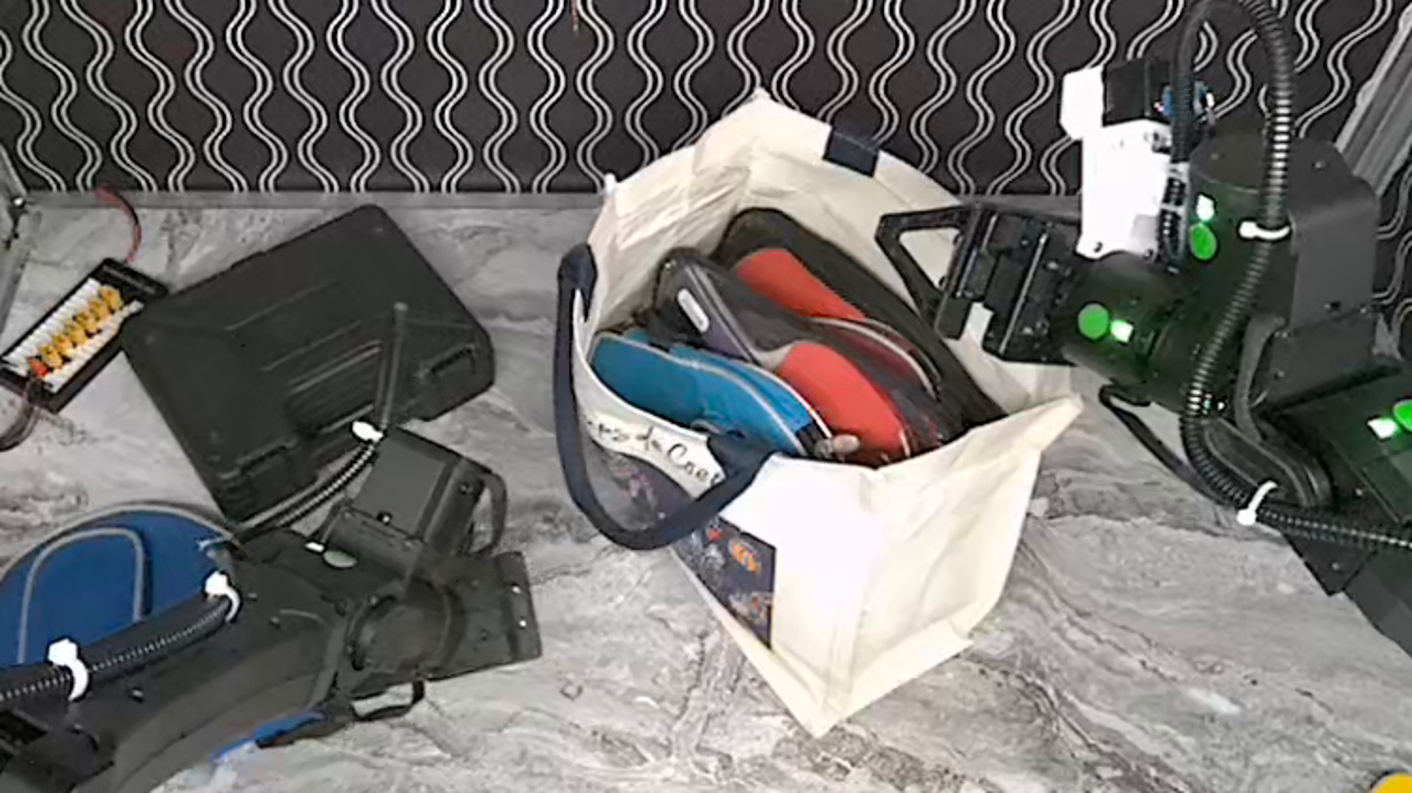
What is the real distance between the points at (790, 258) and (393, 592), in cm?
42.3
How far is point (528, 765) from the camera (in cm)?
91.4
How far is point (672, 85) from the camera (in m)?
1.187
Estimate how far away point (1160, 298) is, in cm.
61.1
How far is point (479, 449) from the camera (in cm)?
107.3
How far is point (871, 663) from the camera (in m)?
0.929
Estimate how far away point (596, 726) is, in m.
0.929
